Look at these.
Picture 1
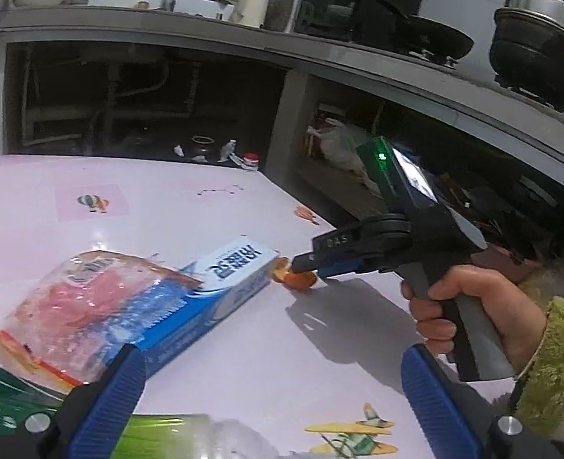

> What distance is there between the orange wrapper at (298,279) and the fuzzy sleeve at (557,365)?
25.6 centimeters
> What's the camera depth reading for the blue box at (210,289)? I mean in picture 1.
27.7 centimeters
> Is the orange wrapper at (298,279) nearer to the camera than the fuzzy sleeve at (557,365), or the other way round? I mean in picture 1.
the fuzzy sleeve
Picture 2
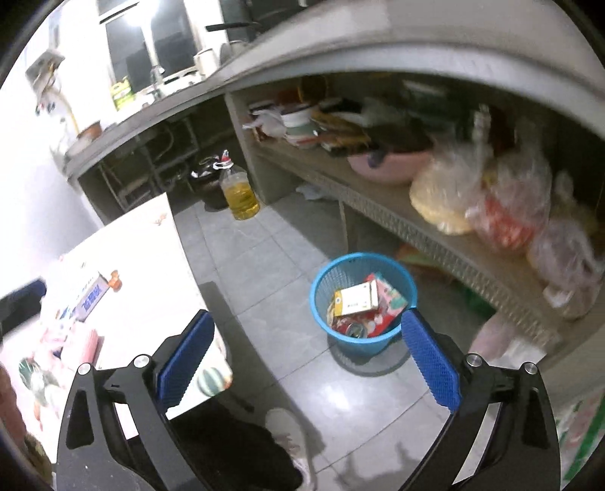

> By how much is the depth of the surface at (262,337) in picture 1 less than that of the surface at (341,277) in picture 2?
33.1 centimeters
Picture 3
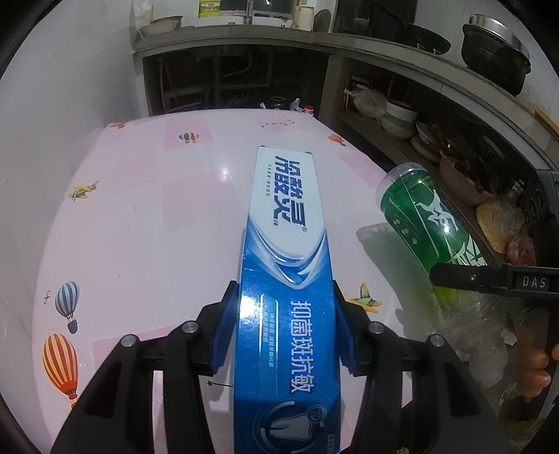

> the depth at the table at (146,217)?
23.2 centimeters
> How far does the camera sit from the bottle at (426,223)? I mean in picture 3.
16.3 centimeters
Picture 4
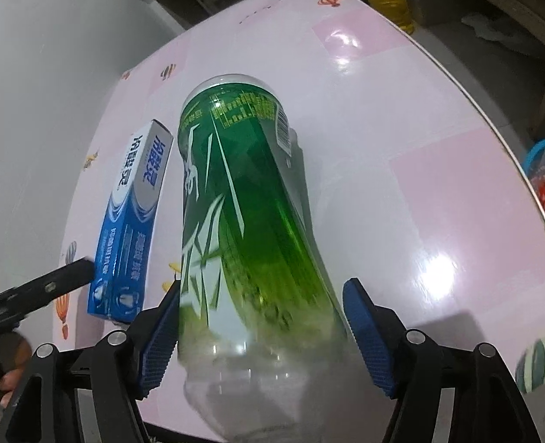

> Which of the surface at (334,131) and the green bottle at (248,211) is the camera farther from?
the surface at (334,131)
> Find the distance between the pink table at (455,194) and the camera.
11.6 centimeters
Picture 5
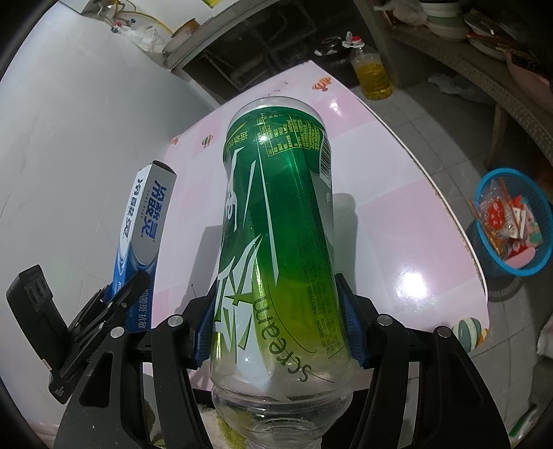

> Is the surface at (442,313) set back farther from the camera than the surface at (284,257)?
yes
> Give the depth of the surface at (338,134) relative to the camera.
23.5 centimeters
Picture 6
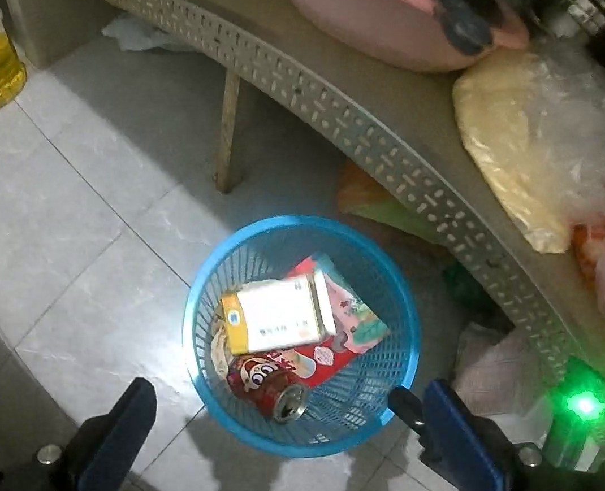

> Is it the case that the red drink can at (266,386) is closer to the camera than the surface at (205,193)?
yes
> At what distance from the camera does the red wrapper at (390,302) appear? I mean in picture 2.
52.7 centimeters
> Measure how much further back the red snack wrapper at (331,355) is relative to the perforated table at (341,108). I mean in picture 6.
12.1 centimeters
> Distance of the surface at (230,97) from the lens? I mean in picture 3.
121.6 centimeters
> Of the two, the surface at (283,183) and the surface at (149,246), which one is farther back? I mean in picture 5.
the surface at (149,246)
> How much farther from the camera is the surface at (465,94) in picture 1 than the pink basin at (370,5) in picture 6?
42.2 centimeters
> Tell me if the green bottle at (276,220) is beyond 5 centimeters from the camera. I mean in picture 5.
yes
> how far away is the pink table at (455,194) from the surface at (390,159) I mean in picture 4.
4.4 centimeters
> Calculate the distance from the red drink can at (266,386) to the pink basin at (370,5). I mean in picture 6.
39.5 centimeters
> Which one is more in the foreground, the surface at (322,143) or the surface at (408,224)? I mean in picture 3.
the surface at (408,224)
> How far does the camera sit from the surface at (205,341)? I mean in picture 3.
7.0 centimeters
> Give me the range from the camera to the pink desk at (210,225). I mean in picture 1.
44.1 centimeters
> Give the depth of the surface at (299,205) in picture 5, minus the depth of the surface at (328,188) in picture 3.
-20.8 centimeters
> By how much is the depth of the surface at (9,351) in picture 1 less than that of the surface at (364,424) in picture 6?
16.1 centimeters
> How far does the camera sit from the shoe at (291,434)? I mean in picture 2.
44.2 centimeters
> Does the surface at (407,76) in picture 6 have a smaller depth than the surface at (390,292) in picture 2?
yes
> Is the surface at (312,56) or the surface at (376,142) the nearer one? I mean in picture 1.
the surface at (376,142)
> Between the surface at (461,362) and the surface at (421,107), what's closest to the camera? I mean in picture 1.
the surface at (461,362)
